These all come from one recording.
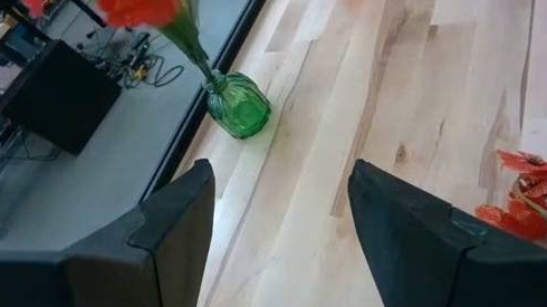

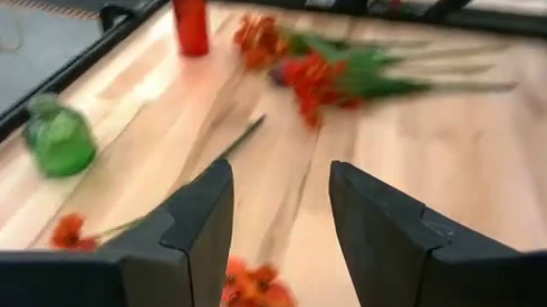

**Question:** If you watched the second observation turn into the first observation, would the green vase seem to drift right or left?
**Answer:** Right

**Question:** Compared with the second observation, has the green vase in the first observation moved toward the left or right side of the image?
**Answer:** Right

